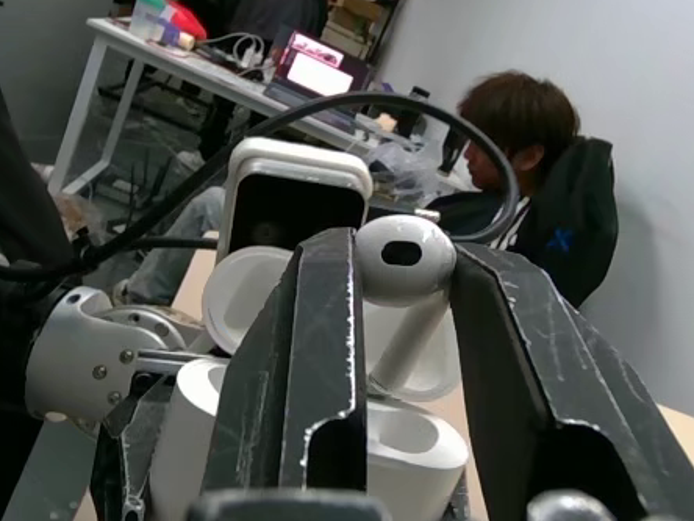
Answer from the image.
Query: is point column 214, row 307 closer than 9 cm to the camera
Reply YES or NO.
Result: NO
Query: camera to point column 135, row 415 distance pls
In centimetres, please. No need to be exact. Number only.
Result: 14
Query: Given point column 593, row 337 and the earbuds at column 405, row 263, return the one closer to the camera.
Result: point column 593, row 337
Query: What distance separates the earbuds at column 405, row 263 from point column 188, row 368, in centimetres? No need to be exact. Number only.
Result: 5
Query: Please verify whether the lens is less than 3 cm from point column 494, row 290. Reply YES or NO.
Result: NO
